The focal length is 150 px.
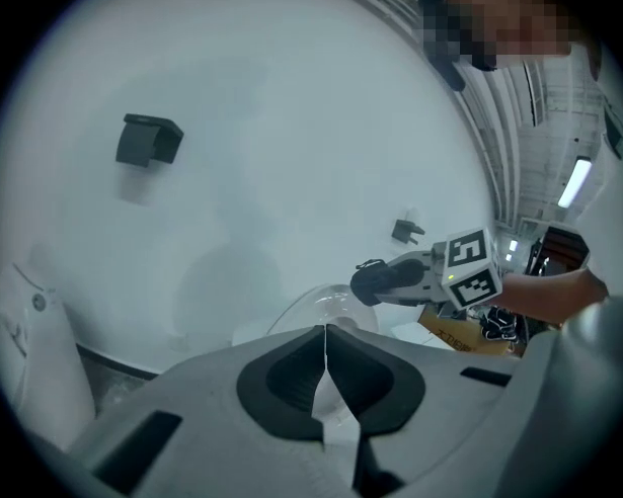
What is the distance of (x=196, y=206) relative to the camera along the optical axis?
41.1 cm

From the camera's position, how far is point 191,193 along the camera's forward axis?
39.6 centimetres

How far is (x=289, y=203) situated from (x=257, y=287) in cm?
32.5

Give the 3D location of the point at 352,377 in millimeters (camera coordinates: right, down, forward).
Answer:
(23, 77, 74)

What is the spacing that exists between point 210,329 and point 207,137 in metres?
0.679

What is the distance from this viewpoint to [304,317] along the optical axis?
270 millimetres

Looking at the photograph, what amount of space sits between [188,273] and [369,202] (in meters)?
0.757

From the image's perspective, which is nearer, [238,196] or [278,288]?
[238,196]

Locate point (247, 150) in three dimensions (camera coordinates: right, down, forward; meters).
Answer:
(-0.206, -0.314, 0.424)

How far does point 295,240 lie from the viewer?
0.559m

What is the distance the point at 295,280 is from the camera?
598 millimetres

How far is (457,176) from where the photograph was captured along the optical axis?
92.9cm

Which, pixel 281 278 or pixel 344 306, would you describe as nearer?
pixel 344 306

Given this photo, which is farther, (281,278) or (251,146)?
(281,278)

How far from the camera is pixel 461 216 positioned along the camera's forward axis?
3.600 feet

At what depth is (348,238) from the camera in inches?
25.41

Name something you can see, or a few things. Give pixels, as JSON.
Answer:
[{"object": "black fitting", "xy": [147, 140]}]

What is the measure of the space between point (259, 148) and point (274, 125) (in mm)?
97
